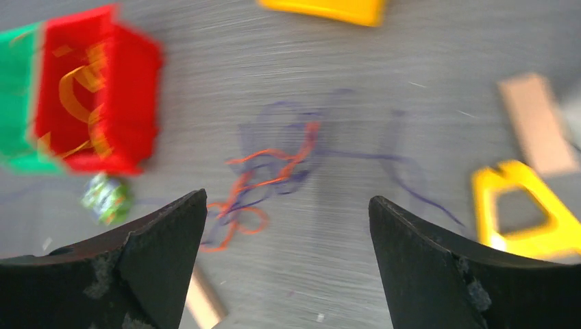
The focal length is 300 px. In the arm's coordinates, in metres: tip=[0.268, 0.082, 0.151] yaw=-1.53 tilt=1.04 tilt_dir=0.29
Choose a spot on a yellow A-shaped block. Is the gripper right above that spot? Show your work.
Yellow A-shaped block: at (547, 241)
Going straight down, the gripper lands at: (345, 199)
Offset right in the picture ≈ 0.147 m
Offset up in the picture ≈ -0.029 m
Picture right, in the arm's axes = (cos(yaw), sin(yaw)) = (cos(-1.53), sin(-1.53)) = (0.041, -0.999)
Picture up, in the arm's axes = (-sin(yaw), cos(yaw)) = (0.999, 0.041)
Move = offset right × picture right + offset up × picture up = 0.147 × (0.041, -0.999) + (-0.029) × (0.999, 0.041) = (-0.023, -0.148) m
Target = tip + move = (0.268, 0.082) + (-0.023, -0.148) = (0.245, -0.066) m
Distance to move = √((-0.023)² + (-0.148)²) = 0.150 m
Lined up (within 0.02 m)? 0.150 ≥ 0.02, so no
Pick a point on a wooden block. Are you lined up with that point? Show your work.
Wooden block: at (525, 90)
Going straight down, the gripper lands at: (345, 199)
Offset right in the picture ≈ 0.142 m
Offset up in the picture ≈ 0.083 m
Picture right, in the arm's axes = (cos(yaw), sin(yaw)) = (cos(-1.53), sin(-1.53)) = (0.041, -0.999)
Picture up, in the arm's axes = (-sin(yaw), cos(yaw)) = (0.999, 0.041)
Move = offset right × picture right + offset up × picture up = 0.142 × (0.041, -0.999) + 0.083 × (0.999, 0.041) = (0.089, -0.138) m
Target = tip + move = (0.268, 0.082) + (0.089, -0.138) = (0.357, -0.056) m
Distance to move = √(0.089² + (-0.138)²) = 0.164 m
Lined up (within 0.02 m)? 0.164 ≥ 0.02, so no
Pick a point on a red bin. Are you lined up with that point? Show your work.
Red bin: at (120, 73)
Going straight down, the gripper lands at: (345, 199)
Offset right in the picture ≈ -0.233 m
Offset up in the picture ≈ 0.135 m
Picture right, in the arm's axes = (cos(yaw), sin(yaw)) = (cos(-1.53), sin(-1.53)) = (0.041, -0.999)
Picture up, in the arm's axes = (-sin(yaw), cos(yaw)) = (0.999, 0.041)
Move = offset right × picture right + offset up × picture up = -0.233 × (0.041, -0.999) + 0.135 × (0.999, 0.041) = (0.125, 0.238) m
Target = tip + move = (0.268, 0.082) + (0.125, 0.238) = (0.393, 0.320) m
Distance to move = √(0.125² + 0.238²) = 0.269 m
Lined up (within 0.02 m)? 0.269 ≥ 0.02, so no
